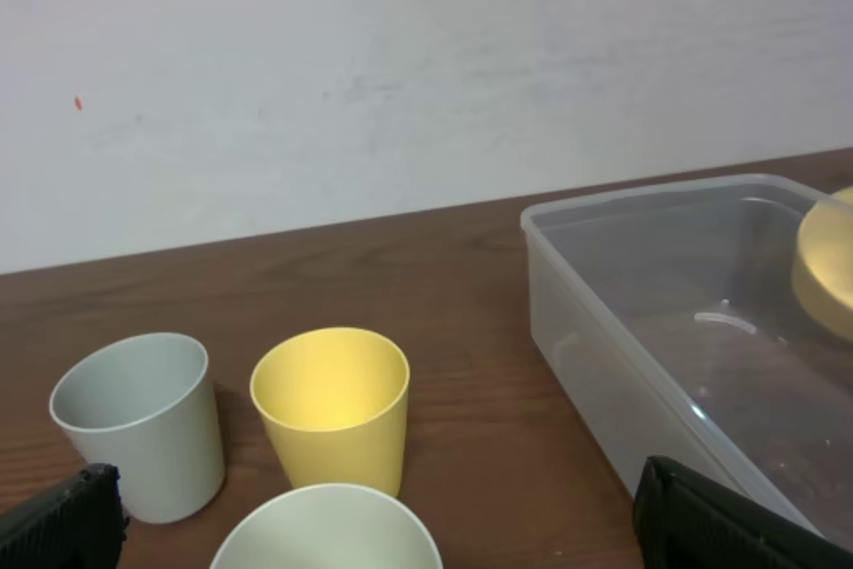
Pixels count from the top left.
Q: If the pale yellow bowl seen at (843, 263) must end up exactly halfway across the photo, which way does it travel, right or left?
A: left
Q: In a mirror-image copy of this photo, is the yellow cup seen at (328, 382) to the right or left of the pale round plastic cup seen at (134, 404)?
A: left
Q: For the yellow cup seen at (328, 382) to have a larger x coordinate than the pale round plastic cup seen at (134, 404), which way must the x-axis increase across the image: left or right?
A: right
